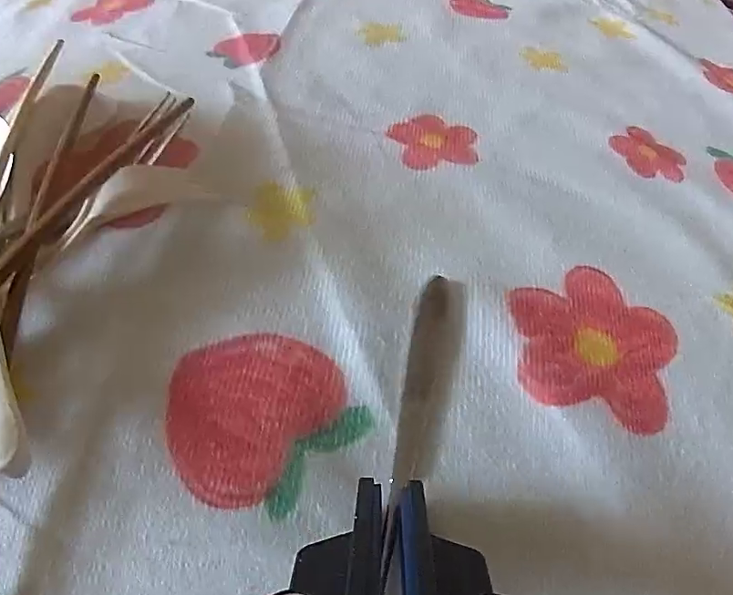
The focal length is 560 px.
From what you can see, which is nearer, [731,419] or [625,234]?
[731,419]

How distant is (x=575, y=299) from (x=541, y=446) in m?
0.052

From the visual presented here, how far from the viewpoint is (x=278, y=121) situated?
0.698ft

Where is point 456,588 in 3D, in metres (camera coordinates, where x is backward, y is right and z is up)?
(-0.083, 0.015, -0.048)

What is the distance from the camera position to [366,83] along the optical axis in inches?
9.13

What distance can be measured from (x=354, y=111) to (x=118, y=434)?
150 mm

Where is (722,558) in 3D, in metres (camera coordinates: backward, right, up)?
(-0.116, 0.095, -0.067)

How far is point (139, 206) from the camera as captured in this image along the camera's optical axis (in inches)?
6.42

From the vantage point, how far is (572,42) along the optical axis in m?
0.275

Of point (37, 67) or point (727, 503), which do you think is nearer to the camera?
point (727, 503)

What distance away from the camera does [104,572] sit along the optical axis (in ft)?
0.368

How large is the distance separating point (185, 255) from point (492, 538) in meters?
0.122

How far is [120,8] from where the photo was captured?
0.293 meters

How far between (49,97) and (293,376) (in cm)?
15.1

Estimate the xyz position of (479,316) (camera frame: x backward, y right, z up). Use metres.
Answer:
(-0.160, 0.032, -0.005)

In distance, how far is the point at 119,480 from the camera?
127 mm

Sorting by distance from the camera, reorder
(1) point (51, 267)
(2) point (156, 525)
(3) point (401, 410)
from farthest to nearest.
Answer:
(1) point (51, 267) > (3) point (401, 410) > (2) point (156, 525)

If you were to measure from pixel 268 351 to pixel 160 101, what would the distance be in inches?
5.52

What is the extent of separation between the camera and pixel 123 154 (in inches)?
6.41

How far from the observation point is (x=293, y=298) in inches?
6.36

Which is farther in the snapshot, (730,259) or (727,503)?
(730,259)

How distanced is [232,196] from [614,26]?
26.4cm

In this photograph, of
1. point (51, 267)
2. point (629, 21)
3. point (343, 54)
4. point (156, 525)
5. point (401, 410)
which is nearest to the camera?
point (156, 525)
